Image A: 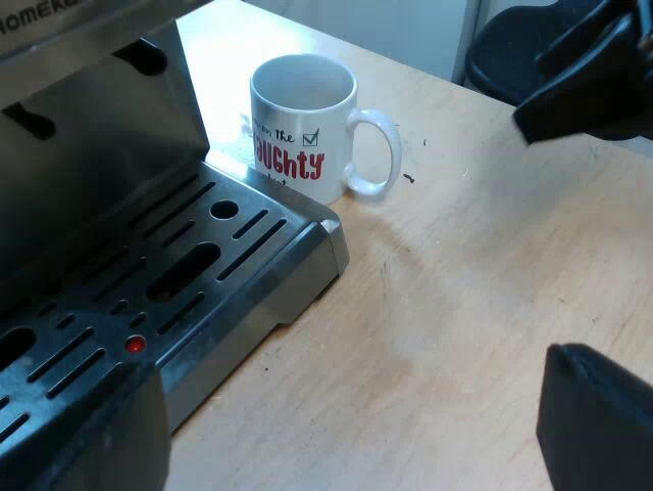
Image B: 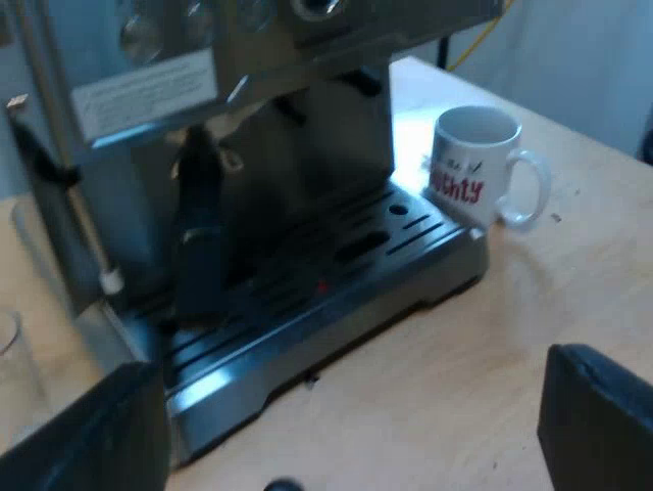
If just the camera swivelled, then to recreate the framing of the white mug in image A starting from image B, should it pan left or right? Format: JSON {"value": "right"}
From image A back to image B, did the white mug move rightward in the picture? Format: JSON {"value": "yes"}
